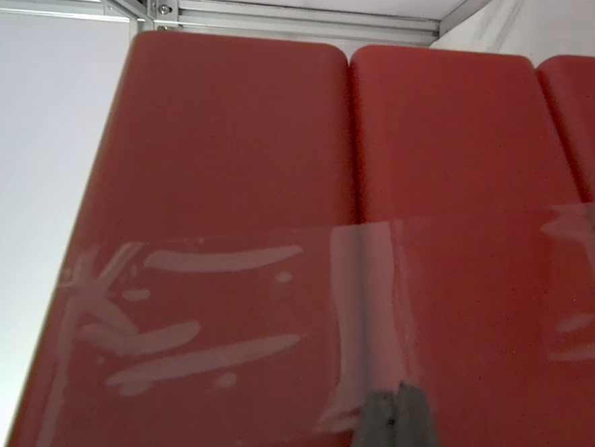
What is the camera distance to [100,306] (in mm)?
108

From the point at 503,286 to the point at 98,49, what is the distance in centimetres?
66.0

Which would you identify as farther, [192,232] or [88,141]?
[88,141]

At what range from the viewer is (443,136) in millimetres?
125

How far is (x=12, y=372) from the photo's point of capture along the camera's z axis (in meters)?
0.73

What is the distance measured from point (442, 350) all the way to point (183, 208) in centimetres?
6.8

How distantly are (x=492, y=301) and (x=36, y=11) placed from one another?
0.68 m

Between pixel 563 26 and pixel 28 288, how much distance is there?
2.346 ft

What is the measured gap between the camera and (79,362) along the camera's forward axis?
4.06 inches

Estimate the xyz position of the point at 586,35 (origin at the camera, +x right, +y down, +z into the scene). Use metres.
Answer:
(0.180, -0.108, 0.242)

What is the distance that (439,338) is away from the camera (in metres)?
0.10

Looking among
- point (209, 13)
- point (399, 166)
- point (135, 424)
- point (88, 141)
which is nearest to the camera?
point (135, 424)

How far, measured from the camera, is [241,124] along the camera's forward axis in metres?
0.13

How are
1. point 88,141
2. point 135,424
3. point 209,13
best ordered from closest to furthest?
point 135,424 < point 209,13 < point 88,141

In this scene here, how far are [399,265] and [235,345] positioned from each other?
39mm

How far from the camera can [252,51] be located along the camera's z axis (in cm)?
14.0

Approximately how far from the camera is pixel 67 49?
25.38 inches

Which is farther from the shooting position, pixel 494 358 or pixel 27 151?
pixel 27 151

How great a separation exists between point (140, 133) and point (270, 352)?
63 mm

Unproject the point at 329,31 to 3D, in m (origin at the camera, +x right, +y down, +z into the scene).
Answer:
(0.044, -0.243, 0.593)

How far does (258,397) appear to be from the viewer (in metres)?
0.10

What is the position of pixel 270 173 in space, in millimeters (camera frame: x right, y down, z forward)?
(-6, -13, 122)

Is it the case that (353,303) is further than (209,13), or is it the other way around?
(209,13)
